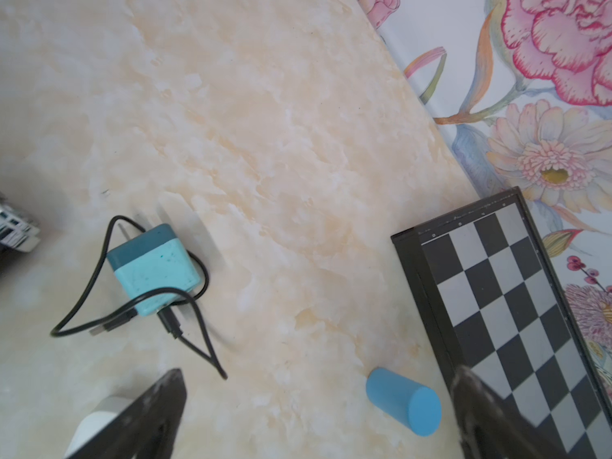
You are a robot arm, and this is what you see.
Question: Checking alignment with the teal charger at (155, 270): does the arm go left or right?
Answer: left

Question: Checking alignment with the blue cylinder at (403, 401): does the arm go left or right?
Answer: right

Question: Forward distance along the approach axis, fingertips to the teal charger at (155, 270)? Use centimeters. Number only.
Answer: 8

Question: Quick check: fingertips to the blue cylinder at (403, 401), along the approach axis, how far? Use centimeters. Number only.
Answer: 6

